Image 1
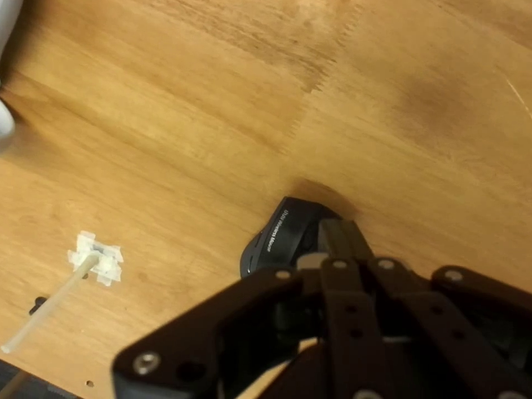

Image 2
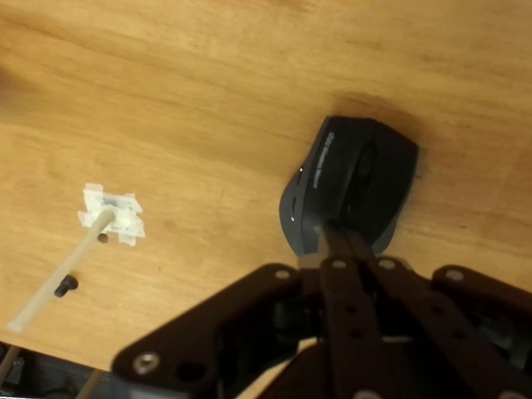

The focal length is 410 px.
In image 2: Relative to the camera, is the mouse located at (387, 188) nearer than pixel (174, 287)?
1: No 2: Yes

2

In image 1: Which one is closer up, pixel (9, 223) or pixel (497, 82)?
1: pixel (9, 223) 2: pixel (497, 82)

2

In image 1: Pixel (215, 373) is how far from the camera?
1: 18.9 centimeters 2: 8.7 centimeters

2

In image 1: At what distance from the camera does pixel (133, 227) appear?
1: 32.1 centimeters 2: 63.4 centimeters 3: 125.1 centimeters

1

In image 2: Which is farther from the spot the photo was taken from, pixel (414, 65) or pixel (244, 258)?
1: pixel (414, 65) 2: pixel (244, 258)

2

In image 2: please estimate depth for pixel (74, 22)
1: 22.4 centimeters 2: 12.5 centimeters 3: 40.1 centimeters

1

